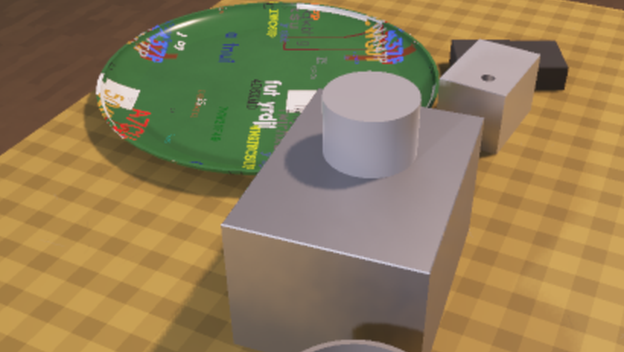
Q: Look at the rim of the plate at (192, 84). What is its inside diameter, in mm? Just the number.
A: 239
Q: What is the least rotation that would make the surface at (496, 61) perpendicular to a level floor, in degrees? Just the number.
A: 90
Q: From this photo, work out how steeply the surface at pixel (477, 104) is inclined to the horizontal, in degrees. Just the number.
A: 90
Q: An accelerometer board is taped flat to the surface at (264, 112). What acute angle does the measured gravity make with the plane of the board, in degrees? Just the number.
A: 90
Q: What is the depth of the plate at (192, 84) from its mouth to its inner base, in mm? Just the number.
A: 13
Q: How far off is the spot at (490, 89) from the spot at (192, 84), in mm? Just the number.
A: 220
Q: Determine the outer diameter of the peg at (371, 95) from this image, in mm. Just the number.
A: 46
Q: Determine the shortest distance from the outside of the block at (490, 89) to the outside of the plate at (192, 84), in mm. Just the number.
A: 5
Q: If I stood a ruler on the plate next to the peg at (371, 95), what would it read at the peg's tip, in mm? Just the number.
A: 31
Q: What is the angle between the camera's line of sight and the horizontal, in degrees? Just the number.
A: 37
